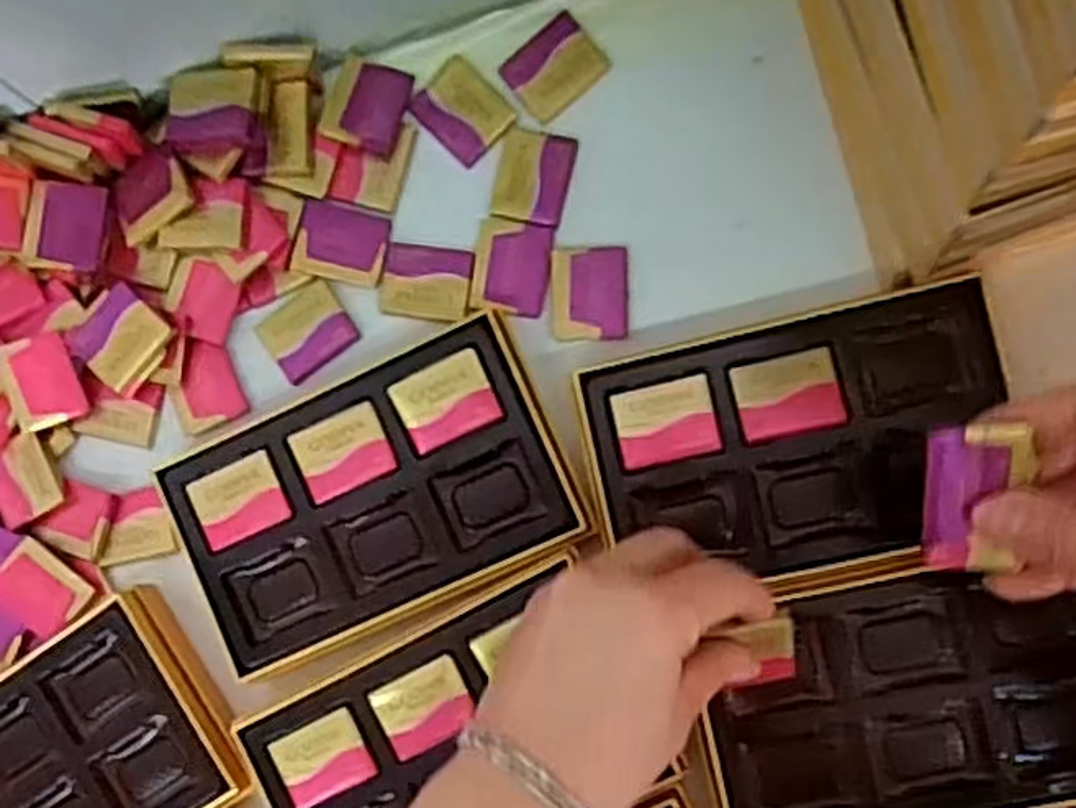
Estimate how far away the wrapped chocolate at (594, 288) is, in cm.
44.2
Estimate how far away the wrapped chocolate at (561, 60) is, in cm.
44.1
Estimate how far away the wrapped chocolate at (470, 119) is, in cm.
44.4
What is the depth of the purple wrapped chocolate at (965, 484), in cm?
32.5
